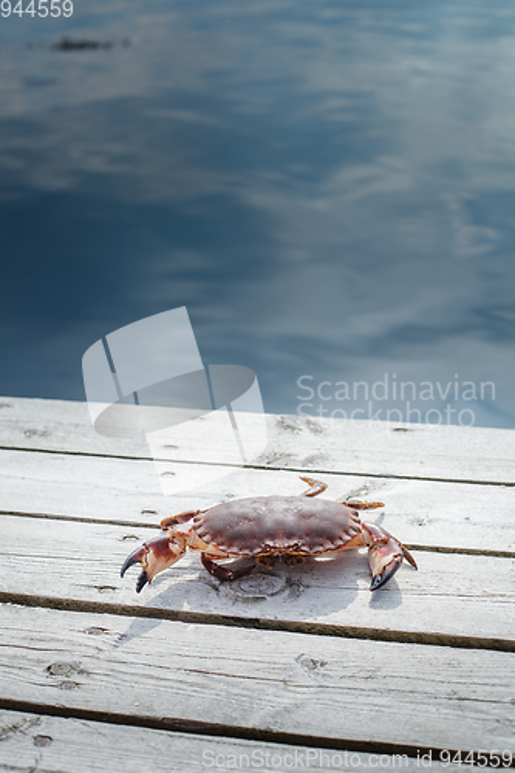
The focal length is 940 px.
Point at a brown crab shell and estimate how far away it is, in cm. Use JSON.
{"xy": [277, 526], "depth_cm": 75.5}
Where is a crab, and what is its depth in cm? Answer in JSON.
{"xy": [269, 537], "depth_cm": 74.9}
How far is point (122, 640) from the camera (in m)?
0.717
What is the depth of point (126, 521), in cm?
88.6
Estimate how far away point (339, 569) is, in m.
0.796
